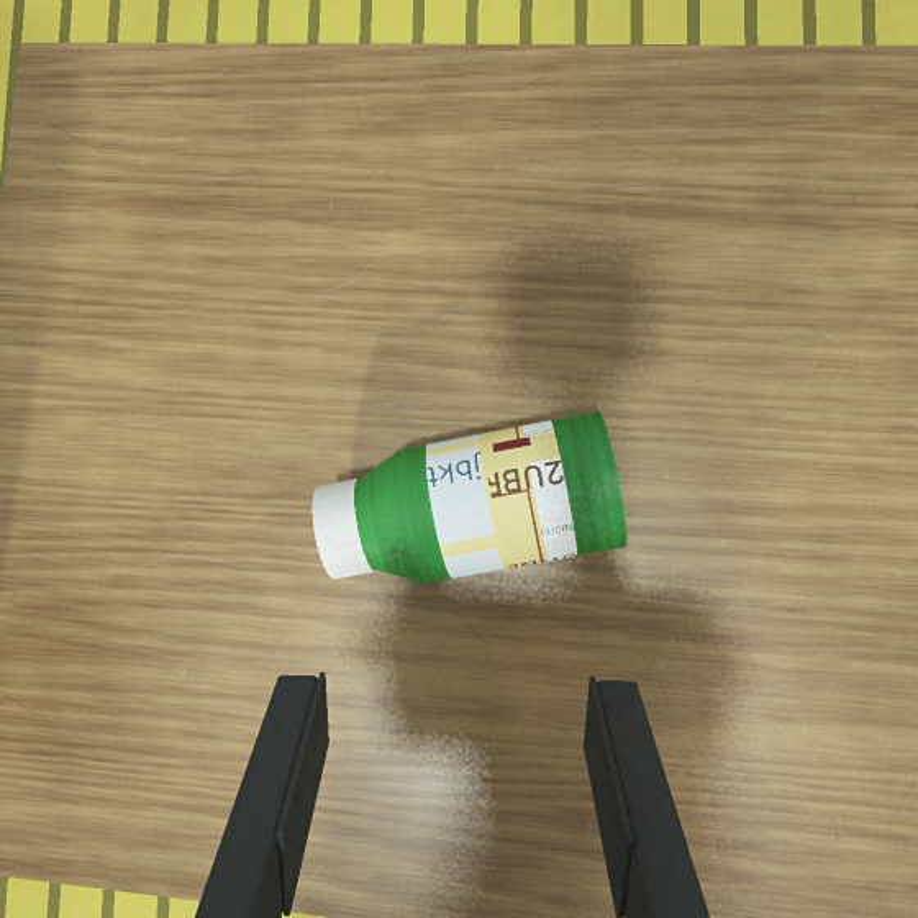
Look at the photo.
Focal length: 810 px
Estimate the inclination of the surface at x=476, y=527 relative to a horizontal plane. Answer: about 21 degrees
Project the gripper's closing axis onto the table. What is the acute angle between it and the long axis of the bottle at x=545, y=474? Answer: about 11 degrees
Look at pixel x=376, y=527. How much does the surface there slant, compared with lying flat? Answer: about 26 degrees
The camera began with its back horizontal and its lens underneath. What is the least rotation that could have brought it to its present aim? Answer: about 8 degrees
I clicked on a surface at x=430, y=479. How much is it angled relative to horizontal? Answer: about 24 degrees
